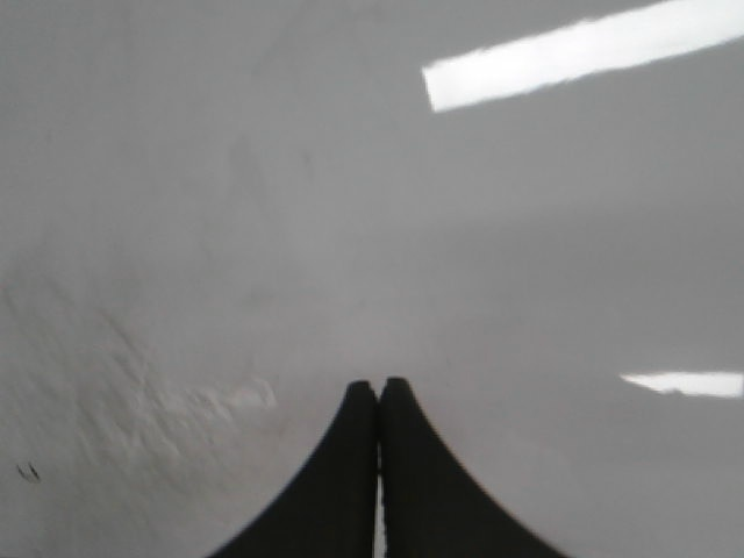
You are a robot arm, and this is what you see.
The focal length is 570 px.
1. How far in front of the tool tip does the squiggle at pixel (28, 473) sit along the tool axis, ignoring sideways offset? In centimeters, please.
16.0
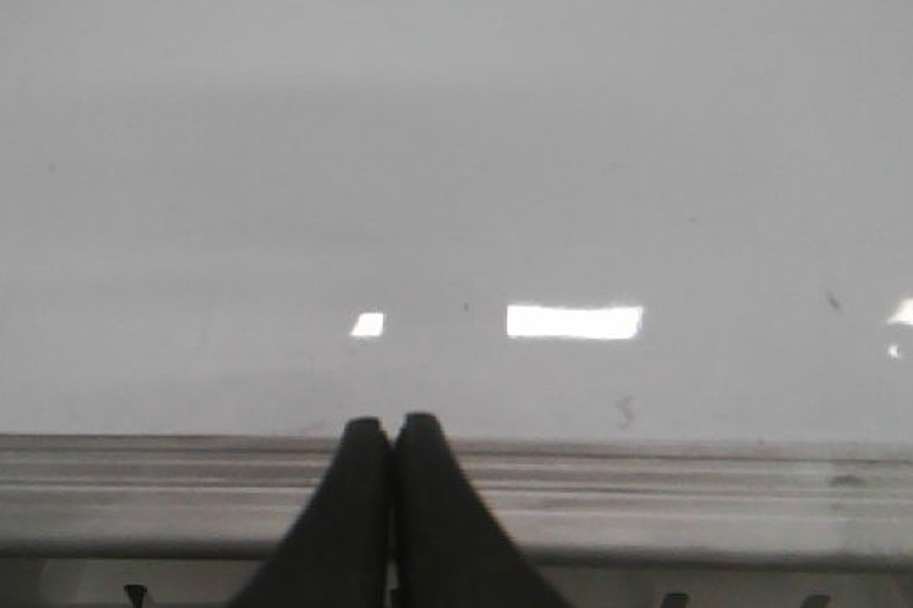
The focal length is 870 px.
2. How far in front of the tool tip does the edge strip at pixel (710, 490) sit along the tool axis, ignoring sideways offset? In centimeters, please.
2.4
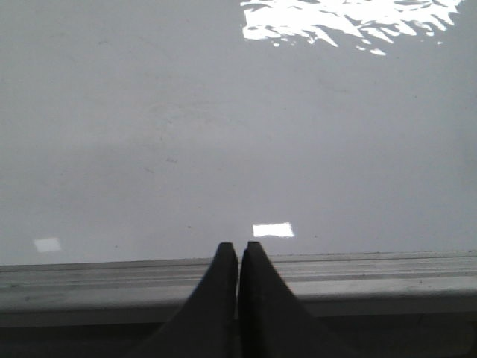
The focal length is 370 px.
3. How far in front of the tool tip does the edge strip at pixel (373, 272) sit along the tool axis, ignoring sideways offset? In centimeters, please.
4.8
